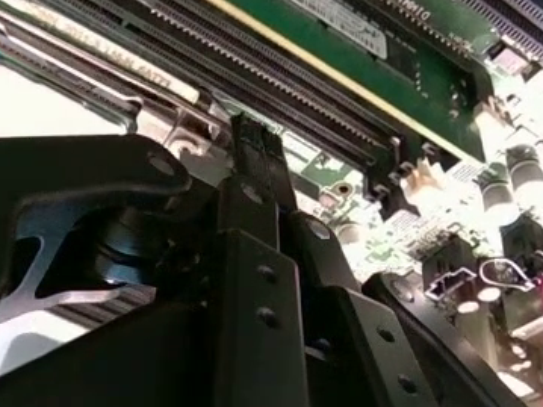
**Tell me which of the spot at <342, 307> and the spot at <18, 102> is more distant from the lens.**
The spot at <18, 102>

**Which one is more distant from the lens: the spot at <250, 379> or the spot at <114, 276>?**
The spot at <114, 276>

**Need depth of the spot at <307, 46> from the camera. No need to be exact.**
Around 4 inches

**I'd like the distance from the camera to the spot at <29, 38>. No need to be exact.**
Around 6 inches

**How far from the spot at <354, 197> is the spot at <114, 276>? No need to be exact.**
Around 3 inches

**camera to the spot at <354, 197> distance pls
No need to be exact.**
Around 7 inches

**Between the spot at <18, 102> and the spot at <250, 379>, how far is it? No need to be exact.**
Around 4 inches

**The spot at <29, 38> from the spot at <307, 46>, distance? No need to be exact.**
Around 3 inches

